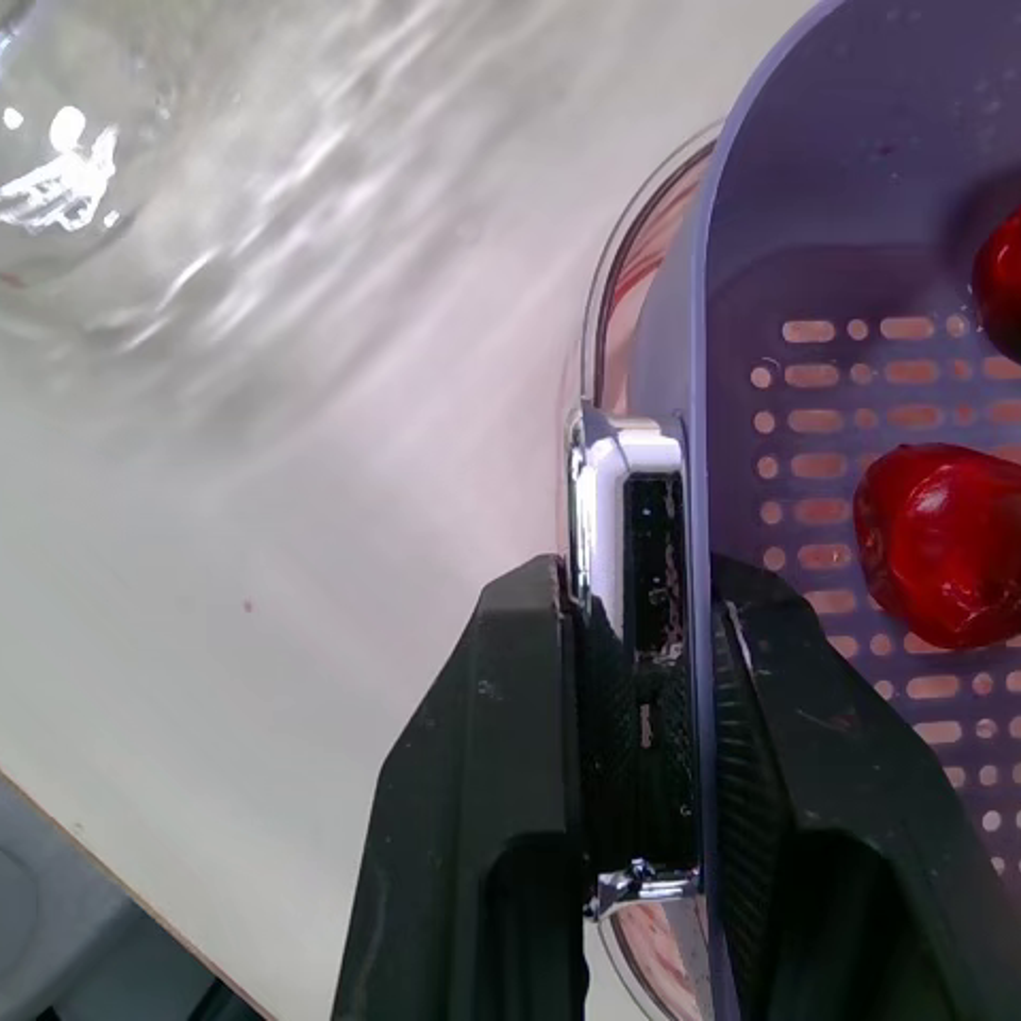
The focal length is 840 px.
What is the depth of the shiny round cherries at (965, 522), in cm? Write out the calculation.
Physical size: about 3.2 cm
Edges: (965, 447), (965, 649)
Apparent size = 649 - 447 = 202 px
Depth = focal length * physical size / apparent size = 840 * 3.2 / 202 = 13.3 cm
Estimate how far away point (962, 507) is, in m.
0.13
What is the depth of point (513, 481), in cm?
19.4
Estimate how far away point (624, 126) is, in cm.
19.5
